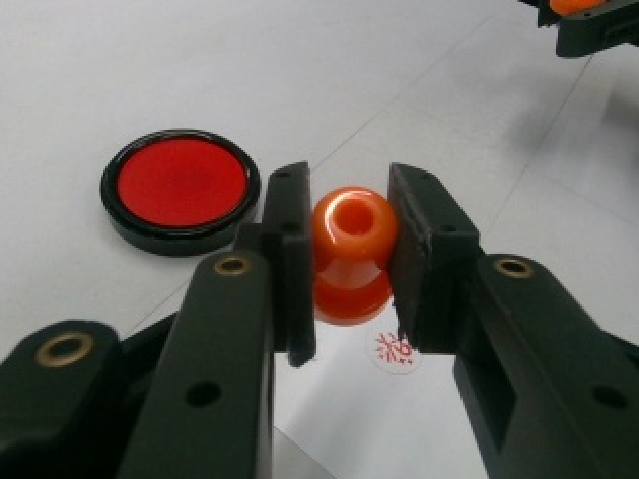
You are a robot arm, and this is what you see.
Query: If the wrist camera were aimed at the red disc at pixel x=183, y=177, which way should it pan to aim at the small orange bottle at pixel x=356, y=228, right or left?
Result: right
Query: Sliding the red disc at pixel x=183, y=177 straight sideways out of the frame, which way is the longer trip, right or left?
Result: right
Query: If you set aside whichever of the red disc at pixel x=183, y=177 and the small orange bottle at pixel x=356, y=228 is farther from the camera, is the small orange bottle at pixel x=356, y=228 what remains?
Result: yes
